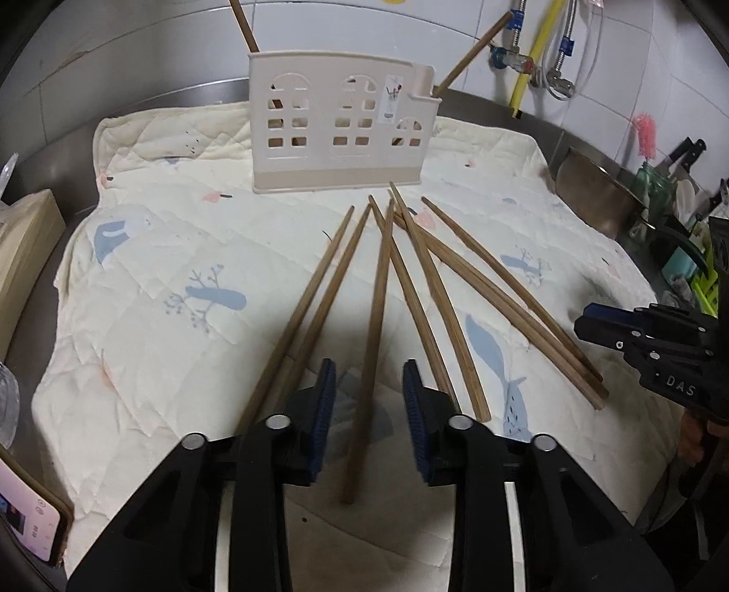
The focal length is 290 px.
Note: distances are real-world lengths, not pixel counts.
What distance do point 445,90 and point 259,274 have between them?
1.244ft

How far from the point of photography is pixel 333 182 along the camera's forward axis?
10.76 inches

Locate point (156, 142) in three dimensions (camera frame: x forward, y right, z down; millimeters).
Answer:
(228, -241, -177)

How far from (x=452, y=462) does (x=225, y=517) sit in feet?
0.337

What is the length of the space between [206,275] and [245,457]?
15.3 centimetres

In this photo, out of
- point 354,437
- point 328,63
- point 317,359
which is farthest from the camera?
point 328,63

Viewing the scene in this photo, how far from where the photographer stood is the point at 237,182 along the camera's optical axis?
268mm

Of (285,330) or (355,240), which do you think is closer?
(285,330)

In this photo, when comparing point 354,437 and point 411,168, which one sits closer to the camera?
point 354,437

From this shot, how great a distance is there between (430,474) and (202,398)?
117mm

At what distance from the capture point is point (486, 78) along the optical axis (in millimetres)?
350

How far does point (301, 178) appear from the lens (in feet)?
0.858

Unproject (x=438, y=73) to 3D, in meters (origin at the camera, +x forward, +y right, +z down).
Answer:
(0.329, 0.113, -0.343)

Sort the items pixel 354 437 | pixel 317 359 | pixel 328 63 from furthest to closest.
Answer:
pixel 328 63 → pixel 317 359 → pixel 354 437

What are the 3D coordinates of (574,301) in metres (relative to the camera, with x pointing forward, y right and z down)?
(0.212, 0.194, 0.005)

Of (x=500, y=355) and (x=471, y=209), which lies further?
(x=471, y=209)

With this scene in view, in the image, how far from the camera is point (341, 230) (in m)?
0.225

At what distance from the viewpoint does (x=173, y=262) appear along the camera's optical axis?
0.183 meters

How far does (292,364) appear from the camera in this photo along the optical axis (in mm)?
146

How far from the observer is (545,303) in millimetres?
204

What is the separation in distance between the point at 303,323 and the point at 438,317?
0.280ft

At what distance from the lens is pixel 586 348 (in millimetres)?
175

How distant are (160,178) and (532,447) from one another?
0.379 metres
